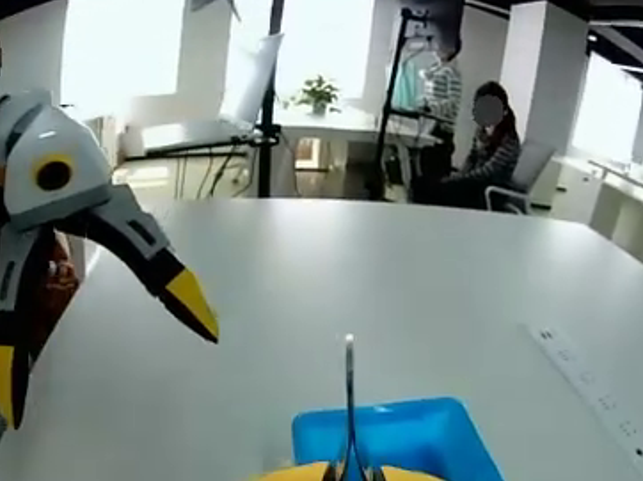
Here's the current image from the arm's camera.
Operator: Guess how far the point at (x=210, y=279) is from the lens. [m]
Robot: 0.47
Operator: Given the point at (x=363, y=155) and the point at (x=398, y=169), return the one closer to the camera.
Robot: point at (x=398, y=169)
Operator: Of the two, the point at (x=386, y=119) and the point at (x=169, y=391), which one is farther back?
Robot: point at (x=386, y=119)
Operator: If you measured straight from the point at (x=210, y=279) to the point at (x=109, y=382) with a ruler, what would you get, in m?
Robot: 0.20
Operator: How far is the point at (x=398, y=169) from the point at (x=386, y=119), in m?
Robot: 0.60
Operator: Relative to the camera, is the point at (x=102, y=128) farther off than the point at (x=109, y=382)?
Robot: Yes.
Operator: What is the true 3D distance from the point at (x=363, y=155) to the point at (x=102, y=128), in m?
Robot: 2.79
